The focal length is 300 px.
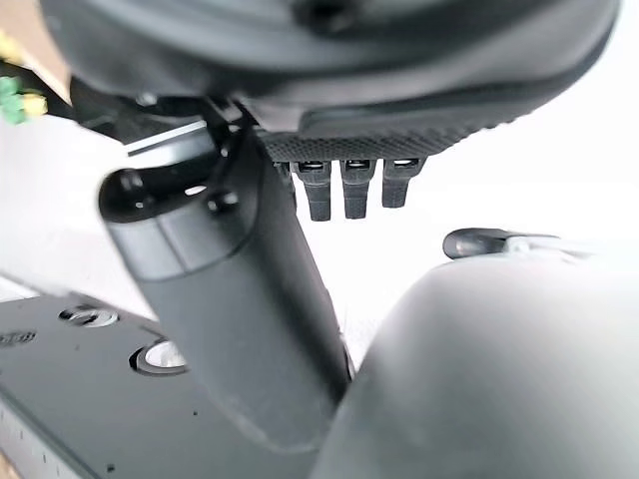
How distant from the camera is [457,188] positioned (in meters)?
0.543

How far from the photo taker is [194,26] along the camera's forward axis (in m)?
0.040

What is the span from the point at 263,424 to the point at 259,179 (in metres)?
0.069

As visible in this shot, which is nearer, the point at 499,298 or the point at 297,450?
the point at 297,450

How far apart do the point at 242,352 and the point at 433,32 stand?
0.232ft

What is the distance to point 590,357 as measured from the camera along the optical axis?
0.106 m

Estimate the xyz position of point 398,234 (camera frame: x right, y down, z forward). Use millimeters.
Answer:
(159, -28, 590)

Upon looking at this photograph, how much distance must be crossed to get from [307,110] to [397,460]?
0.304 ft

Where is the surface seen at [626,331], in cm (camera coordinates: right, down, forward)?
(12.7, 3.5, 12.1)

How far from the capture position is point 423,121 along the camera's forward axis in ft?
0.184

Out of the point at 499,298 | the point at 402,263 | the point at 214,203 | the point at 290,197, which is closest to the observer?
the point at 214,203

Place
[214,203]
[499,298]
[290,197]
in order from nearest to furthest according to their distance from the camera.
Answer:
[214,203]
[290,197]
[499,298]

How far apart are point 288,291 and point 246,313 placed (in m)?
0.011

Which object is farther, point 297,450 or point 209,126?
point 297,450

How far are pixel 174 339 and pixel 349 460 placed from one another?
60 millimetres

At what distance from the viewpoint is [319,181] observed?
14.9 cm

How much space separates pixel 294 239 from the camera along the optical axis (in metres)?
0.071

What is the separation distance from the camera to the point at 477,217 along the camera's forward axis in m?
0.533

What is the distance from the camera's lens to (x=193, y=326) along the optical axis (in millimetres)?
65

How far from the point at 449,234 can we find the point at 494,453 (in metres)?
0.524

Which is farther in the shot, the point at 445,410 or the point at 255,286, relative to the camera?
the point at 445,410

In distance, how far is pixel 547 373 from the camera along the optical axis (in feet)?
0.326

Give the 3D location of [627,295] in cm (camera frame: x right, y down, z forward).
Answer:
(16.2, 2.5, 15.4)
